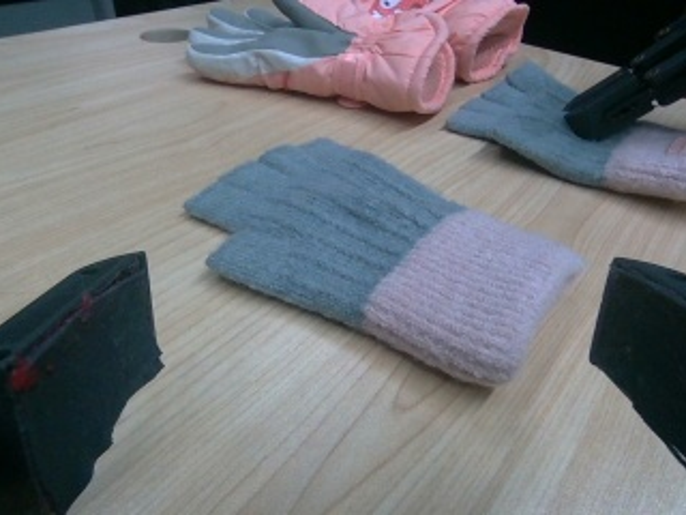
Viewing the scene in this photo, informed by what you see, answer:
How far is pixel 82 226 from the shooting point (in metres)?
0.203

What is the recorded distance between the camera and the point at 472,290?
157mm

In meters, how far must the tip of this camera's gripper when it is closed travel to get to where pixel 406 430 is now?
0.051

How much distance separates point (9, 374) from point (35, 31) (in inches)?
66.73

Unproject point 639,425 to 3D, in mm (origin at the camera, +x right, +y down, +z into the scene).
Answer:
(91, 52, 144)

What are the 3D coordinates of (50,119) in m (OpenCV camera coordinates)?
(-0.183, -0.086, 0.283)

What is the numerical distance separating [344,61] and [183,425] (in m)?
0.246

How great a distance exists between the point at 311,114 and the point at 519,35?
21.6 centimetres

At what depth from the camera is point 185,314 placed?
0.167 m

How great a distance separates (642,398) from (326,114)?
265 millimetres

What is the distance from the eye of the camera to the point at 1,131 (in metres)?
0.266

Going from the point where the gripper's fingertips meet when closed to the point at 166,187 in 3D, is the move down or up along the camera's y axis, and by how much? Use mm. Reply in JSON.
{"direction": "up", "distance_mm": 43}

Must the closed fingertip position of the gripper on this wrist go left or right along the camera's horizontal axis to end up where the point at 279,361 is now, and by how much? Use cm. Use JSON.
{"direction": "left", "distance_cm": 2.7}

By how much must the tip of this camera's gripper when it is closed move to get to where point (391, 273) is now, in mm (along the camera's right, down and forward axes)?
(11, -2, 56)

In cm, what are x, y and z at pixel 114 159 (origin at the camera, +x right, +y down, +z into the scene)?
(-12.5, -5.3, 24.9)

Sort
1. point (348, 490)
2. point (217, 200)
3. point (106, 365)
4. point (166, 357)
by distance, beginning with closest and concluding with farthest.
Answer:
point (106, 365) → point (348, 490) → point (166, 357) → point (217, 200)

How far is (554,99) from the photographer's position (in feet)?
1.053

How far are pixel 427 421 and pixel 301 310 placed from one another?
60 millimetres

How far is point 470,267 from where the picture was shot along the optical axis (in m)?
0.167

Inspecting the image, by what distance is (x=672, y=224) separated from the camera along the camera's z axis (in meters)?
0.232

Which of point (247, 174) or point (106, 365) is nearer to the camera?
point (106, 365)

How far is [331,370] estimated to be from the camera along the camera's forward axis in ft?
0.501

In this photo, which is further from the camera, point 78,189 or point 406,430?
point 78,189

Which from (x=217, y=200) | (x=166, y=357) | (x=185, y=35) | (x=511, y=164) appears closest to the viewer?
(x=166, y=357)

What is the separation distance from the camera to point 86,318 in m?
0.072

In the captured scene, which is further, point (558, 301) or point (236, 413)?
point (558, 301)

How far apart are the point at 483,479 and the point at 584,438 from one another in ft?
0.118
